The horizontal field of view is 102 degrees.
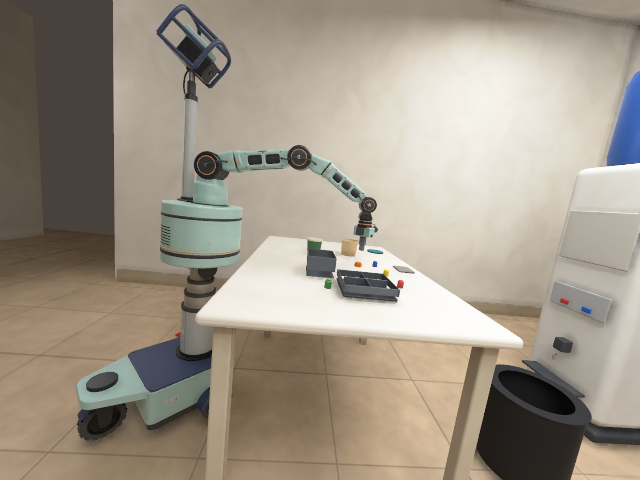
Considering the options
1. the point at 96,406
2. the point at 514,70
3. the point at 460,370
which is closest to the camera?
the point at 96,406

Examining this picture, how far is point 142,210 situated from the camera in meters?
2.601

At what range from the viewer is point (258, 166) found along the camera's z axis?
45.66 inches

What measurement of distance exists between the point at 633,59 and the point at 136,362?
4.801 meters

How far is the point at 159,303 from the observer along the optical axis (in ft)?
7.487

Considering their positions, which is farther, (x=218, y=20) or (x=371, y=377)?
(x=218, y=20)

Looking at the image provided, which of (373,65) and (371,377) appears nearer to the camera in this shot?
(371,377)

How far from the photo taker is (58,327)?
176.9cm

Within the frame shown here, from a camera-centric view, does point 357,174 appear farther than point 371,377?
Yes

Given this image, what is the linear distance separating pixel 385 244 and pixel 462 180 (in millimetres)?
1038

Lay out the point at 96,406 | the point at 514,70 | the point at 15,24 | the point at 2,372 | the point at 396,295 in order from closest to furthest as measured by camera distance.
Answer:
the point at 396,295
the point at 96,406
the point at 2,372
the point at 514,70
the point at 15,24

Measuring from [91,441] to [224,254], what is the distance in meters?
0.898

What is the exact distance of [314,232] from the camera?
273.3cm

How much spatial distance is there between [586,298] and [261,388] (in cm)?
182.6

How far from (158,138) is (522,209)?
12.476 ft

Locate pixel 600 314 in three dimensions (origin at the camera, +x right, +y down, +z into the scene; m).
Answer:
(1.434, 0.381, 1.335)

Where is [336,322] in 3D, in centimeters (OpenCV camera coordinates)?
(4.2, 20.8, 65.9)

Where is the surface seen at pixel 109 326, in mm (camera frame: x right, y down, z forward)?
(-1491, 613, 1849)

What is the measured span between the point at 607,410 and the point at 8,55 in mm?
6776

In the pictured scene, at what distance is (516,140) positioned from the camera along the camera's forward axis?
269.6cm

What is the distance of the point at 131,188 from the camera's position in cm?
256.1

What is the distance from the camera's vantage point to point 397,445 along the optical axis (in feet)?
3.880

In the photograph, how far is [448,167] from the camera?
2702 mm
